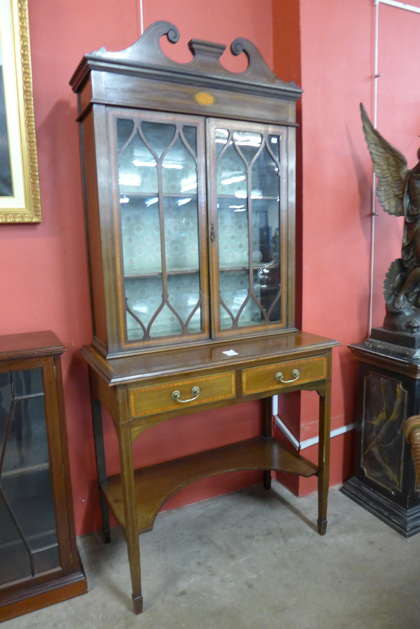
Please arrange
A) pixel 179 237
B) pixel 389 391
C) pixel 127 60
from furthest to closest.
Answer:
pixel 389 391 → pixel 179 237 → pixel 127 60

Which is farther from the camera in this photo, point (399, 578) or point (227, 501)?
point (227, 501)

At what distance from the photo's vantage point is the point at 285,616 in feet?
5.11

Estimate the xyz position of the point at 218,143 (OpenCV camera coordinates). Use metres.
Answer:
(0.04, -0.71, 1.73)

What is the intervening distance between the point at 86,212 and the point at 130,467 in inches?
41.3

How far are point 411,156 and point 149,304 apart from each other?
181 centimetres

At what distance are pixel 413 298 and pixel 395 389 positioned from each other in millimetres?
460

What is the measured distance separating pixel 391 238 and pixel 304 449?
1302mm

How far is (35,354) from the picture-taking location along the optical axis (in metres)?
1.46

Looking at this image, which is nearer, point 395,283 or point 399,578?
point 399,578

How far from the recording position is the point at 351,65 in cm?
214

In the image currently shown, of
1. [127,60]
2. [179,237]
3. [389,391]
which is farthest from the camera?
[389,391]

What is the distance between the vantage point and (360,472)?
90.0 inches

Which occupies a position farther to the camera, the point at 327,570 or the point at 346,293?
the point at 346,293

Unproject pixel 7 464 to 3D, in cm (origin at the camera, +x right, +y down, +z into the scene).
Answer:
(-74, 55, 152)

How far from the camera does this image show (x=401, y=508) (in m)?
2.03

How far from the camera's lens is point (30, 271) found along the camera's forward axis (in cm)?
176

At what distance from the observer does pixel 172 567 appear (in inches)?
71.4

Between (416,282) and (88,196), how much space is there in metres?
1.57

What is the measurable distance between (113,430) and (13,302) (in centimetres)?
75

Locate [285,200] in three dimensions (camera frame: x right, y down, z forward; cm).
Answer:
(35, -52, 190)

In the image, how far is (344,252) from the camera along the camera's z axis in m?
2.25

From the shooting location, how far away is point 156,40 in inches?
60.8
